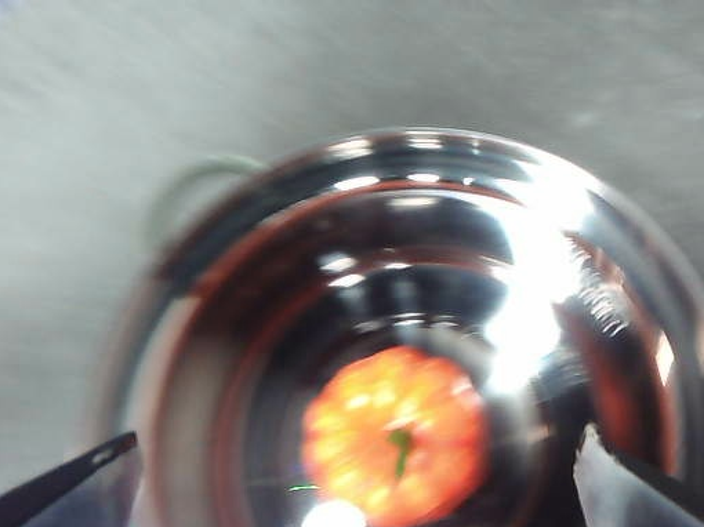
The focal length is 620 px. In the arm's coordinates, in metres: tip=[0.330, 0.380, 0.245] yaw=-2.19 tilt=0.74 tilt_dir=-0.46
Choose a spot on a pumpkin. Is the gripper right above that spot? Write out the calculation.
Pumpkin: at (395, 439)
Spot straight below the gripper: (402, 501)
Gap right in the picture ≈ -0.002 m
Gap up in the picture ≈ 0.023 m
Picture right, in the arm's axes = (cos(yaw), sin(yaw)) = (cos(-2.19), sin(-2.19)) = (-0.580, -0.814)
Picture up, in the arm's axes = (-sin(yaw), cos(yaw)) = (0.814, -0.580)
Move = gap right × picture right + gap up × picture up = -0.002 × (-0.580, -0.814) + 0.023 × (0.814, -0.580) = (0.020, -0.012) m
Goal = tip + move = (0.330, 0.380) + (0.020, -0.012) = (0.350, 0.368) m
Length of the move = √(0.020² + (-0.012)²) = 0.023 m
Lined up (within 0.02 m)? 0.023 ≥ 0.02, so no
